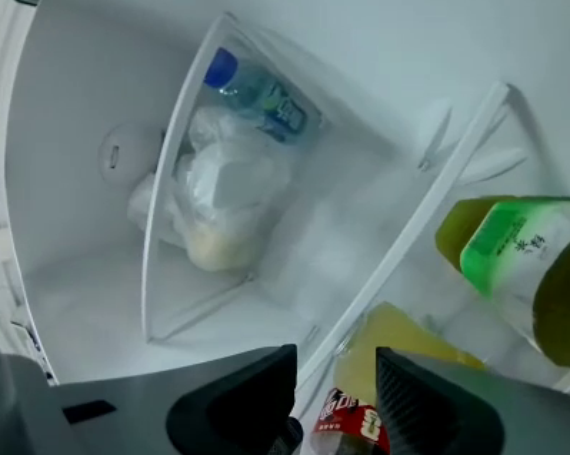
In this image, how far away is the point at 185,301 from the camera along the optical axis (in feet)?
1.260

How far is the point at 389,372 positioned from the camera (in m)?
0.073

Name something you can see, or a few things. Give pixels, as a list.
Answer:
- green bottle (549, 277)
- cola bottle (342, 454)

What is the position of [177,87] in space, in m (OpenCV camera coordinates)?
(-0.178, -0.220, 0.305)

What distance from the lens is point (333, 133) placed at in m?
0.359

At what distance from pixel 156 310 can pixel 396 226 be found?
17.30 inches

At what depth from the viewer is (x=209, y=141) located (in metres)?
0.239

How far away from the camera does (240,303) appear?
17.06 inches

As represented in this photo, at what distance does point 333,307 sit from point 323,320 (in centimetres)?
4.3

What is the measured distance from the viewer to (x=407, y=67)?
0.311ft

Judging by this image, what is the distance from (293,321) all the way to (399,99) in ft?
1.438

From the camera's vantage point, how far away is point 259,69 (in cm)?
20.7

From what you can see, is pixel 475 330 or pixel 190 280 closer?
pixel 475 330

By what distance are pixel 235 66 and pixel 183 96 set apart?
7.2cm

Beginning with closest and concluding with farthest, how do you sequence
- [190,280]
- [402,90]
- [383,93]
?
[402,90] → [383,93] → [190,280]

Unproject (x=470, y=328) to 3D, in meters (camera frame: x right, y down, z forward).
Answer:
(0.326, 0.185, 0.270)

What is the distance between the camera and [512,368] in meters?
0.204

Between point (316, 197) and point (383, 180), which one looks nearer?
point (383, 180)
